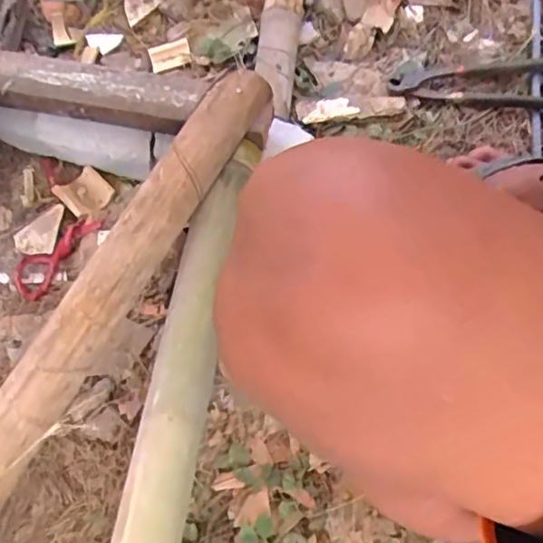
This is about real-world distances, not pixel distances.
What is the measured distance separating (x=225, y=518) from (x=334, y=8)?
2.225 feet

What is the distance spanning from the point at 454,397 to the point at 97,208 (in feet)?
2.013

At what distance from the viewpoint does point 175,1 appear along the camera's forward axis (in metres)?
0.840

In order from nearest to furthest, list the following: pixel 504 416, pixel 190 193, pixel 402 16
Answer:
pixel 504 416, pixel 190 193, pixel 402 16

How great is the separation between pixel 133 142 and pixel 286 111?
0.640ft

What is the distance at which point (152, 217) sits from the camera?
57.1 cm

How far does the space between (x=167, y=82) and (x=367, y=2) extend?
0.345 metres

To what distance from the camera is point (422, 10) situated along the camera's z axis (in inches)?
32.40

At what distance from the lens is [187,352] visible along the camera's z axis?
0.563 meters

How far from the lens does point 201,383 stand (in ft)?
1.831

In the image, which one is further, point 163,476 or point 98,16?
point 98,16

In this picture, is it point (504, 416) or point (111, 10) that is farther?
point (111, 10)

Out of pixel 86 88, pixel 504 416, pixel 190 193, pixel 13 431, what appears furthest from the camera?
pixel 86 88

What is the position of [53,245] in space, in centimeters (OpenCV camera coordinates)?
(-26.8, -3.4, 73.1)

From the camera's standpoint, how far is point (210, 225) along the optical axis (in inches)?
23.80

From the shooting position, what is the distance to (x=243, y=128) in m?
0.617

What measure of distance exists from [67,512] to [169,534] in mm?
167

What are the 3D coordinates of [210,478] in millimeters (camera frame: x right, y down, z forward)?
(-63, 214, 636)

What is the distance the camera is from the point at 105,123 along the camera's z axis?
0.694m

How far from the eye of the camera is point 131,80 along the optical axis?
656 mm

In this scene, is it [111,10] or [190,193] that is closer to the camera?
[190,193]

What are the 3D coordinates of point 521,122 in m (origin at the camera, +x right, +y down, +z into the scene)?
(0.319, -0.190, 0.722)

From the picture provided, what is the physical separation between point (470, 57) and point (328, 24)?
206 mm
